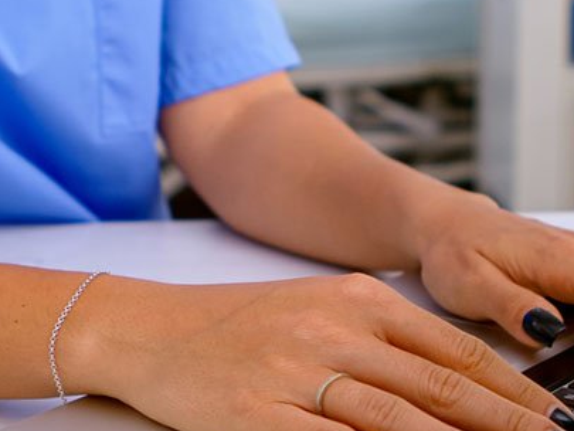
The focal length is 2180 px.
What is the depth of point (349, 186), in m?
1.062
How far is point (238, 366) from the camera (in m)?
0.732
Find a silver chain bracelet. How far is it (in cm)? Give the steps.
Position in the image: (58, 331)
Edge pixels: (55, 396), (88, 274)
Apparent size = √((88 − 55)² + (396 − 274)²) = 126 px
Physical size ≈ 4.6 cm
Distance = focal length × physical size ÷ apparent size = 2180 × 4.6 ÷ 126 = 79.6 cm
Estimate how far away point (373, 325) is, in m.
0.745
